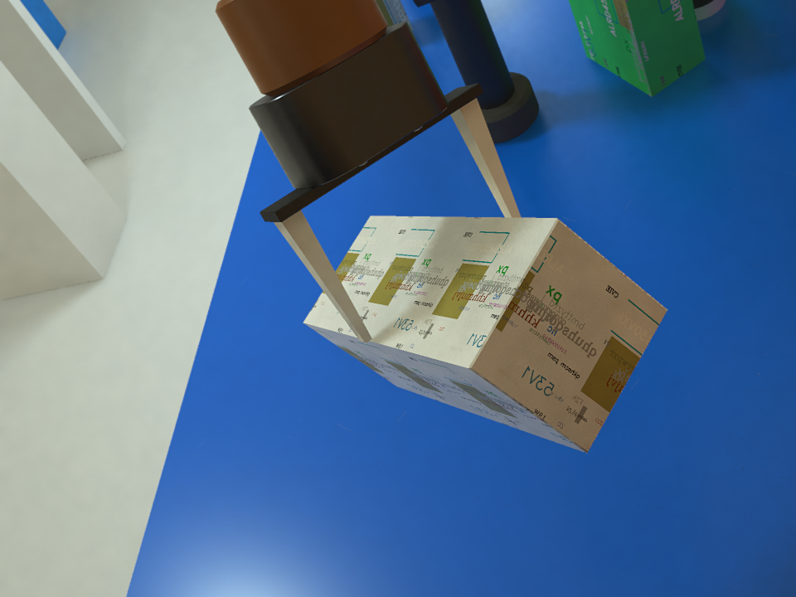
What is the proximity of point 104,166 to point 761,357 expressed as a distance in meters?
2.434

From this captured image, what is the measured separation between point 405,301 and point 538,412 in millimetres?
104

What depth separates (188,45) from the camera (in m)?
3.206

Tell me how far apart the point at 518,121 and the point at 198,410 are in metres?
0.420

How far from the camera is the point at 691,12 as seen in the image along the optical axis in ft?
3.282

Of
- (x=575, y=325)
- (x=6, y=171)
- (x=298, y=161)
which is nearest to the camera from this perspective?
(x=575, y=325)

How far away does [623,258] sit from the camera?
91.8 cm

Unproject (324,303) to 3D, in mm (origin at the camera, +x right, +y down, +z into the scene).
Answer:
(-43, 3, 627)

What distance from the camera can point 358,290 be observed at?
59.7 centimetres

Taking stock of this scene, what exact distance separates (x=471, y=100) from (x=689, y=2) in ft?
1.750

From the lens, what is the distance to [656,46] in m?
1.002

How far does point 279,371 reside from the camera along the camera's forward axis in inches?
38.95

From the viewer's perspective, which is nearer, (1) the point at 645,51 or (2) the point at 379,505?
(2) the point at 379,505

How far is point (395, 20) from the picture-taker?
48.94 inches

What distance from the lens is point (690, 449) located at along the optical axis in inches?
30.52

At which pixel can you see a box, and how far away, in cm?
(494, 319), 45.9 cm

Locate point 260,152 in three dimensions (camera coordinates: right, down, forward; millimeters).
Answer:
(-158, -168, 1232)

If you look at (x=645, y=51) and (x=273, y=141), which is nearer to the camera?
(x=273, y=141)
